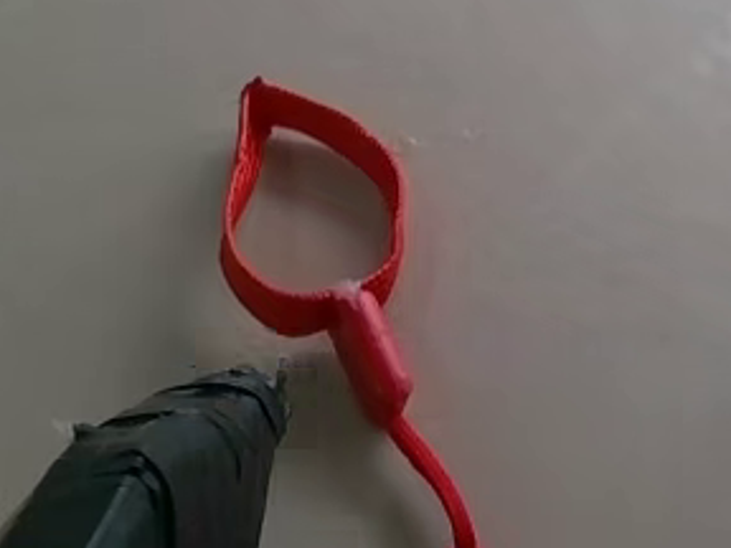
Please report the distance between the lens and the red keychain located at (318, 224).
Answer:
16.2 cm
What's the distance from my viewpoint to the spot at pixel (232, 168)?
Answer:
16.5 cm
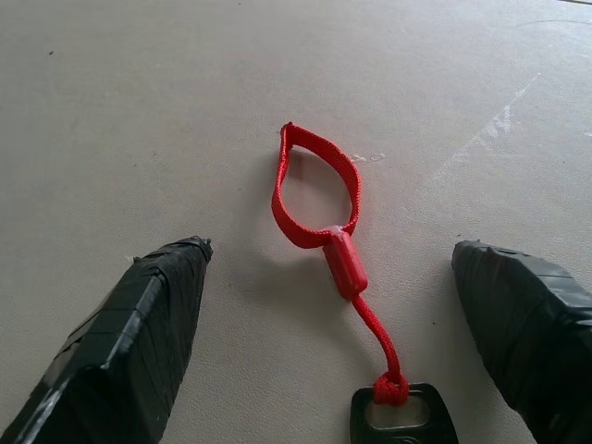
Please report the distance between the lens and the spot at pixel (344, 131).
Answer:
13.8 cm
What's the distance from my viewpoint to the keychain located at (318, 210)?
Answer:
11.7 cm
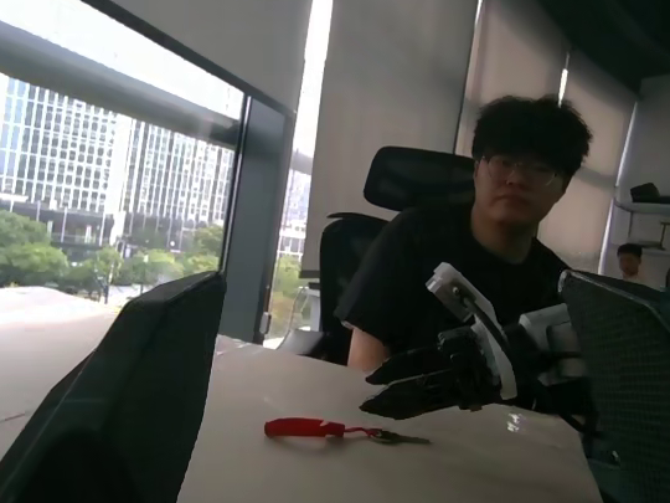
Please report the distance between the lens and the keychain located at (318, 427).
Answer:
39.0 cm
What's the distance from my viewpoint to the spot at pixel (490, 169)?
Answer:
86.2 cm
